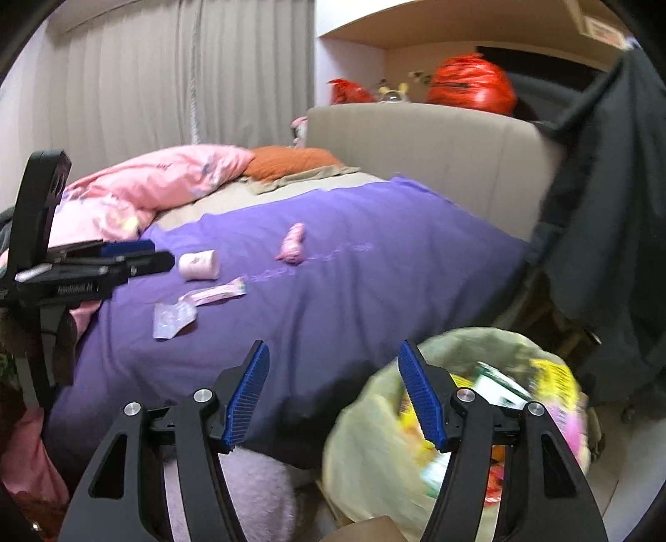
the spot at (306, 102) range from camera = 1959 mm
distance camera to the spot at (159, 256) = 164 mm
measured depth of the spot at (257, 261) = 465 mm
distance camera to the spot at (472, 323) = 366 mm
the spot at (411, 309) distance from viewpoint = 351 mm
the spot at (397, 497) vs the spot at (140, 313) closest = the spot at (397, 497)
